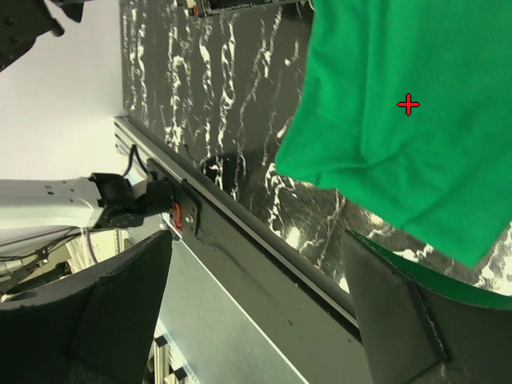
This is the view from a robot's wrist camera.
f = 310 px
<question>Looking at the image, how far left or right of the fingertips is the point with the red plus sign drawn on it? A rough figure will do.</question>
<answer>0.11 m to the right</answer>
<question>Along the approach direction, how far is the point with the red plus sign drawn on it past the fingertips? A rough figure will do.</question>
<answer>0.11 m</answer>
